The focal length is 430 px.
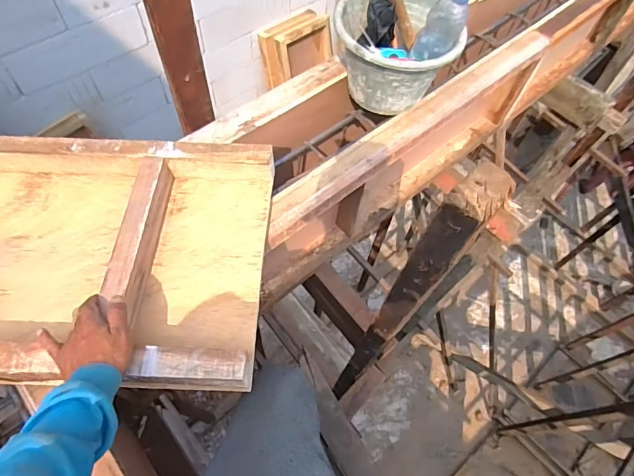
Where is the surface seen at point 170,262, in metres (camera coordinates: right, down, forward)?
(-0.233, 0.040, 0.684)

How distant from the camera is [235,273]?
2.220ft

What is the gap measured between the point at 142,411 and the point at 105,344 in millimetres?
490

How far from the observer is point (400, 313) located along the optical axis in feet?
1.982

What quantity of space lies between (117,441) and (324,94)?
83.8cm

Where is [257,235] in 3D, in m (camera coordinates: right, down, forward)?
(-0.100, -0.004, 0.718)

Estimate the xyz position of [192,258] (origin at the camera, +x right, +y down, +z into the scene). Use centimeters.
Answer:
(-20.0, 3.3, 68.9)

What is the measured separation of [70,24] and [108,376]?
1.813m

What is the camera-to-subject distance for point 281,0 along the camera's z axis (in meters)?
2.433

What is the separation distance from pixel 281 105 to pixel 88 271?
485mm

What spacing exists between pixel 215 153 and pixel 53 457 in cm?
49.3

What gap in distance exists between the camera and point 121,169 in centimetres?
76.2

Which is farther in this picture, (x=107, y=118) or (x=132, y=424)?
(x=107, y=118)

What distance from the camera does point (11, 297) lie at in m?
0.651

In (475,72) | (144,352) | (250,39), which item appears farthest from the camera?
(250,39)

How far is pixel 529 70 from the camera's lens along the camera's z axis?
111.8 centimetres

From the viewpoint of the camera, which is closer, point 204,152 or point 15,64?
point 204,152

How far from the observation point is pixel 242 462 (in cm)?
53.2

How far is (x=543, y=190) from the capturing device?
3.635 ft

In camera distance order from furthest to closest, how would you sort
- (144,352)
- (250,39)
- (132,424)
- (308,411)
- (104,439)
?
(250,39) > (132,424) > (308,411) > (144,352) > (104,439)

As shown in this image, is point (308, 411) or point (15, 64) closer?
point (308, 411)

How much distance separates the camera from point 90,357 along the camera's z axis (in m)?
0.509

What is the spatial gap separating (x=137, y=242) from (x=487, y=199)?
496 mm
